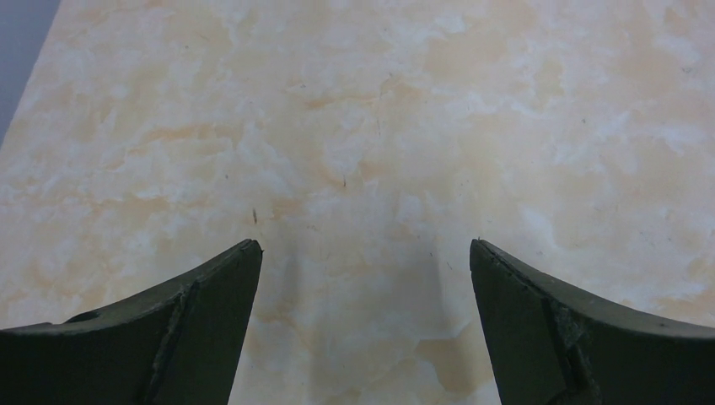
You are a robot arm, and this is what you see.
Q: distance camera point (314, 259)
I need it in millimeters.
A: I'd say 198mm.
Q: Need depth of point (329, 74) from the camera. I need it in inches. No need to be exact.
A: Somewhere near 9in.
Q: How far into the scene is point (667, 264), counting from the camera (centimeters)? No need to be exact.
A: 17cm.
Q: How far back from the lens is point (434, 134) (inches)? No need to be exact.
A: Estimated at 8in.
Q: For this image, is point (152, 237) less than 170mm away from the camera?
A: no
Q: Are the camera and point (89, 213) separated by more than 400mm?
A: no
